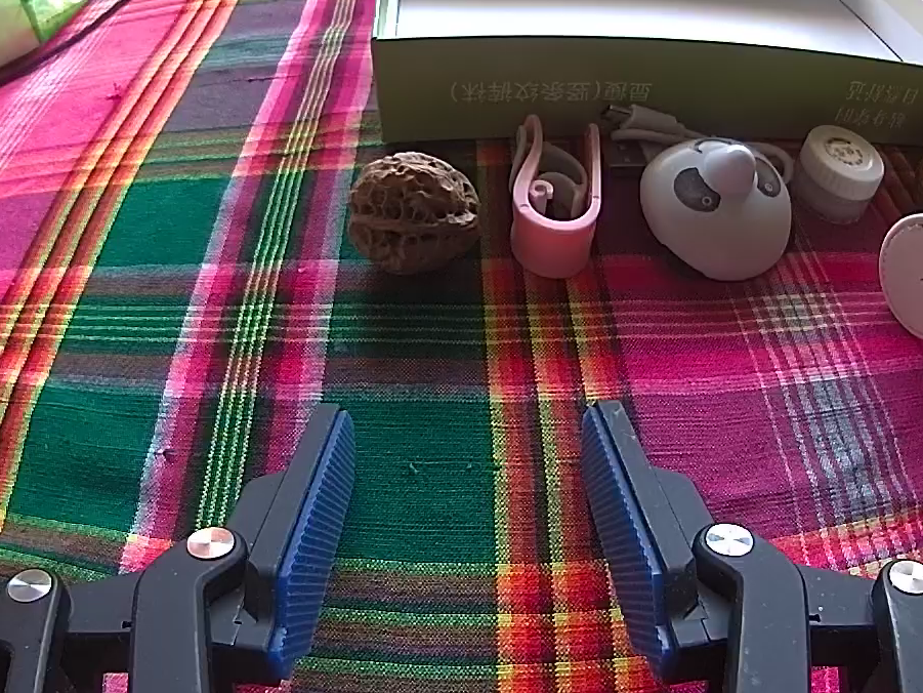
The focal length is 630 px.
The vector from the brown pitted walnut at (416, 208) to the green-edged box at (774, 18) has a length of 21.9 cm.
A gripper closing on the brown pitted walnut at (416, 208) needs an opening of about 3.0 cm.
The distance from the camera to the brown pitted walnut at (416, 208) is 14.4 cm.
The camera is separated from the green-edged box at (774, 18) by 25.7 cm.
